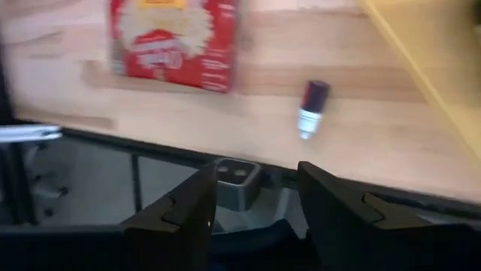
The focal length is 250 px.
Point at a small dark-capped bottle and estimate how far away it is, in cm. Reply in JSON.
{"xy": [312, 106], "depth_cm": 20.1}
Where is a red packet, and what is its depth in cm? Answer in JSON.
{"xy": [174, 38], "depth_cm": 23.3}
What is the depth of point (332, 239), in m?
0.08
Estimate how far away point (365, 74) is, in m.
0.19
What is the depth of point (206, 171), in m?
0.10
